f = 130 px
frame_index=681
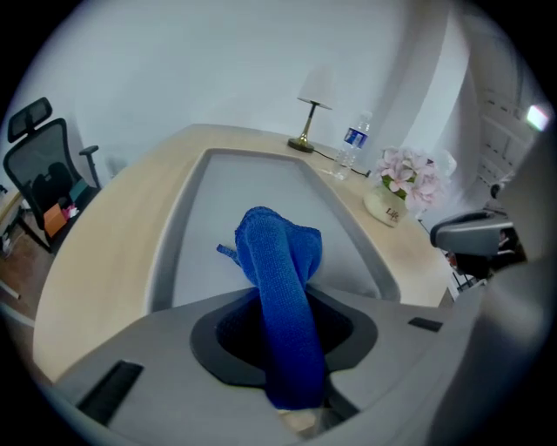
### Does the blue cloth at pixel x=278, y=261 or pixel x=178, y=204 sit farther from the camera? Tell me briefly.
Pixel x=178, y=204.

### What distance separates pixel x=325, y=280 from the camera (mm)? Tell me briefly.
Close to 141 mm.

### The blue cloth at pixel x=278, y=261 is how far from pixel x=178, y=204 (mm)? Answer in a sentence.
I get 149 mm.

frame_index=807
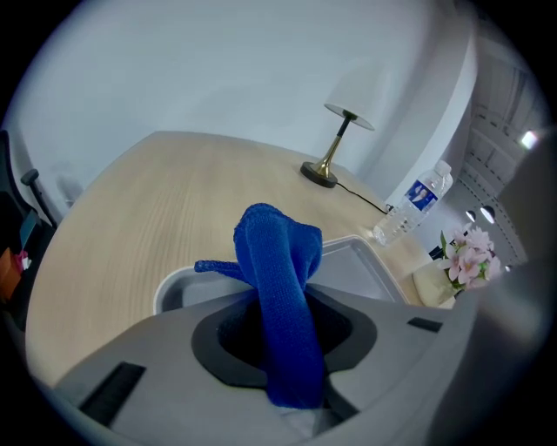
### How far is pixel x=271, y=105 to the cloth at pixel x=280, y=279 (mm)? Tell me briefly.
607 mm or so.

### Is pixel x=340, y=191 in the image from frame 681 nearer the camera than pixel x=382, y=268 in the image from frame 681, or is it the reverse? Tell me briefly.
Looks like pixel x=382, y=268 in the image from frame 681.

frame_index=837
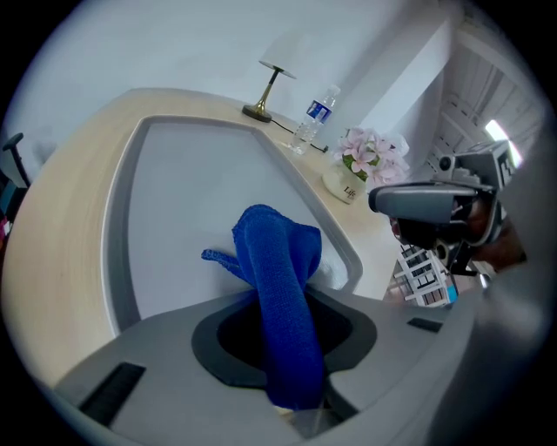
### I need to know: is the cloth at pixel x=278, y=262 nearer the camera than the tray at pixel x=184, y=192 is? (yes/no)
yes

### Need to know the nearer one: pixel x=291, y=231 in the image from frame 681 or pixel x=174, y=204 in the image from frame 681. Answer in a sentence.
Pixel x=291, y=231 in the image from frame 681 is closer.

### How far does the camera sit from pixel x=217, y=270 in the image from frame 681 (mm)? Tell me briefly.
Maybe 119 mm.

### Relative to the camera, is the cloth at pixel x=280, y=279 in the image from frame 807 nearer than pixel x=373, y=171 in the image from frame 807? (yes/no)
yes

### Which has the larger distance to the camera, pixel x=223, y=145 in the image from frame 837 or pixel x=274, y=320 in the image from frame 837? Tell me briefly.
Pixel x=223, y=145 in the image from frame 837.

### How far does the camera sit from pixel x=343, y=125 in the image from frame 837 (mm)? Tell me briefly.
Around 835 mm.

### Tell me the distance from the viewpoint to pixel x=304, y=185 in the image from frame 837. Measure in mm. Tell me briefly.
230 mm or so.

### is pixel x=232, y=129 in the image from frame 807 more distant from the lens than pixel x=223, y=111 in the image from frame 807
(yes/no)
yes

